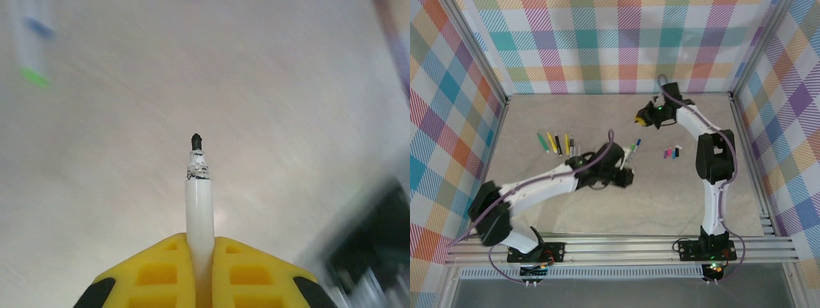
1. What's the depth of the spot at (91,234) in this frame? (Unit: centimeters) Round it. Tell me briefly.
Looks like 20 cm.
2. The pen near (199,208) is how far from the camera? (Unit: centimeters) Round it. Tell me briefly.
Estimated at 8 cm.
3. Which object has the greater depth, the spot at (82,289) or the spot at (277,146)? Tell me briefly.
The more distant is the spot at (277,146).
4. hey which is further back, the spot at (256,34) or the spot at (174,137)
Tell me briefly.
It's the spot at (256,34).
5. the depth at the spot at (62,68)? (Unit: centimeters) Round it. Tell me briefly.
20 cm or so.
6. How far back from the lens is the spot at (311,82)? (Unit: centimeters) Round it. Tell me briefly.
34 cm or so.
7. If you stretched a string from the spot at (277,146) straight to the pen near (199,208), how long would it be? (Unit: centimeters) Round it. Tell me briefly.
I'd say 24 cm.
